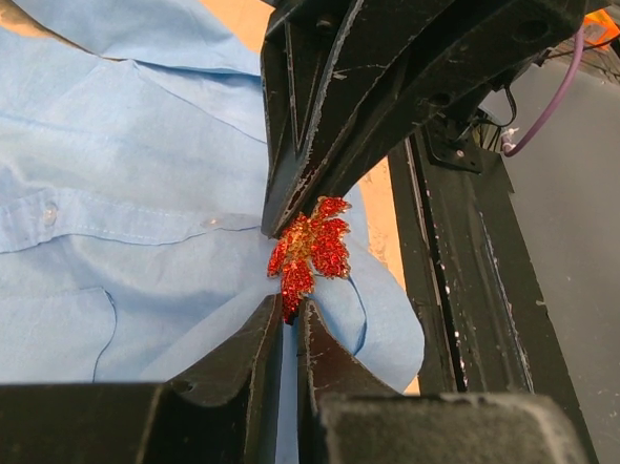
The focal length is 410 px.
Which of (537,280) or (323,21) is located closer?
(323,21)

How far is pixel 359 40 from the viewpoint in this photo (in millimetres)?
113

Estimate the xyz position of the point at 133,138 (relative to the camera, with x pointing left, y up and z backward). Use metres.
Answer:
(0.143, 0.076, -0.334)

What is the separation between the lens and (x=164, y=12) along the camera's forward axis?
15.47 inches

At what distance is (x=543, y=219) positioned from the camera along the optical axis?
1.543 feet

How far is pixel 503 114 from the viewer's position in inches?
22.68

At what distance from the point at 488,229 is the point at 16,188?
16.34 inches

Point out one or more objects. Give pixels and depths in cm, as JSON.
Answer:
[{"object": "brooch", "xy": [309, 249], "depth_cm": 14.7}]

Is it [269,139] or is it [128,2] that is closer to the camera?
[269,139]

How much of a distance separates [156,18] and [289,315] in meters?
0.382

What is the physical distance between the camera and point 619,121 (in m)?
0.710

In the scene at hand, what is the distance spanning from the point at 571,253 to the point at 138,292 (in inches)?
17.51

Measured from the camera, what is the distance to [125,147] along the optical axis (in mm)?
326

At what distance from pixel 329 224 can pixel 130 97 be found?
0.293m

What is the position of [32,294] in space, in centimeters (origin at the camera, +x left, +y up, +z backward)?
(16.5, -3.7, -24.1)

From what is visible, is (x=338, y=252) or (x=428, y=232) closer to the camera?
(x=338, y=252)

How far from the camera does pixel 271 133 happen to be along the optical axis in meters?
0.169

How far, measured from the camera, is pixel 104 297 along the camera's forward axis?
0.829ft
